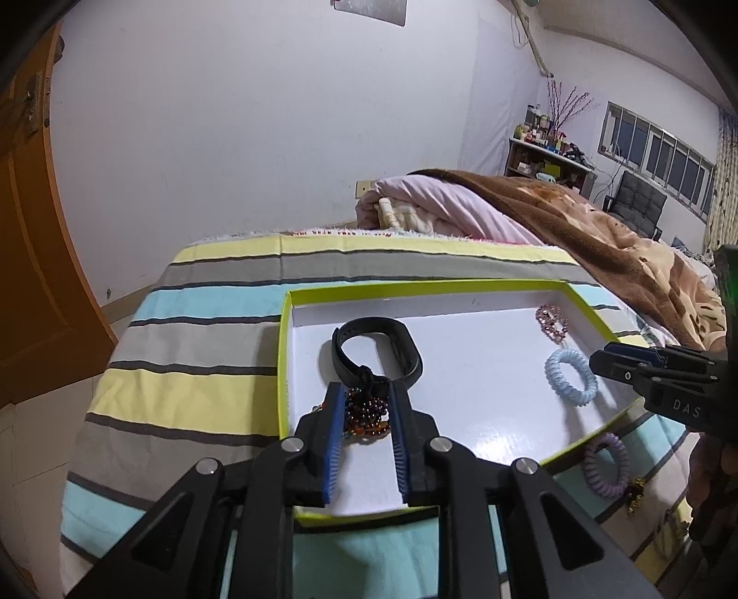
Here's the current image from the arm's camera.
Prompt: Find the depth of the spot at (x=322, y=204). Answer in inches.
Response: 48.3 inches

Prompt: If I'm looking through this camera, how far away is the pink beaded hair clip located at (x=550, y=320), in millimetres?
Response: 238 millimetres

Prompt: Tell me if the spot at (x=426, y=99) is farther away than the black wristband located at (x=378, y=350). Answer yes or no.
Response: yes

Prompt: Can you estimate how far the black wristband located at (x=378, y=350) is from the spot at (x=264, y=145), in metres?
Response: 1.058 metres

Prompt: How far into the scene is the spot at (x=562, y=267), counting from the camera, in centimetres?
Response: 33.5 centimetres

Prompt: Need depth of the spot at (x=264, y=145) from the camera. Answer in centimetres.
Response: 90.2 centimetres

